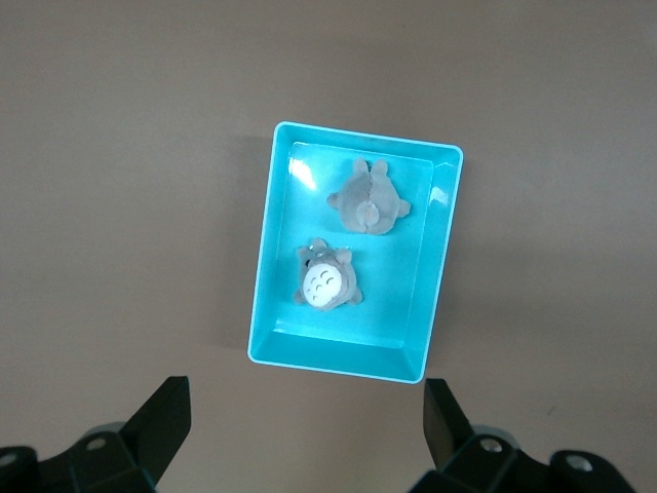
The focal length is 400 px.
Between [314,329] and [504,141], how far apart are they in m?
0.411

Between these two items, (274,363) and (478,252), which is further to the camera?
(478,252)

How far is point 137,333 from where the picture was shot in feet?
2.084

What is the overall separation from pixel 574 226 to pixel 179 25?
0.667m

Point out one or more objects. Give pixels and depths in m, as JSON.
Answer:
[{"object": "container", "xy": [404, 270], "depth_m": 0.625}]

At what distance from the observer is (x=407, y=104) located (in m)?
0.590

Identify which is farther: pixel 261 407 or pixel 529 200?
pixel 261 407

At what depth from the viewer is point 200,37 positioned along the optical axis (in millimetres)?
576

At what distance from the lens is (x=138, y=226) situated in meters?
0.612

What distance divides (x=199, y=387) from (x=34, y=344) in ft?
0.900

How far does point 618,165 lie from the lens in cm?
60.2

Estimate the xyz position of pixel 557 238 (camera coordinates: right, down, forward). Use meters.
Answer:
(0.353, -0.019, 0.617)

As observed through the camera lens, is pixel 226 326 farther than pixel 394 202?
Yes

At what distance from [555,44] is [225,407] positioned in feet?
2.484

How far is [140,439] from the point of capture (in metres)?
0.115

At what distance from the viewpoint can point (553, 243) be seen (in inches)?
24.32

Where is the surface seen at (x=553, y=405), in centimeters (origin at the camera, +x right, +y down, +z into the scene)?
(36.8, 25.6, 65.4)

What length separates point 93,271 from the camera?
0.622 meters
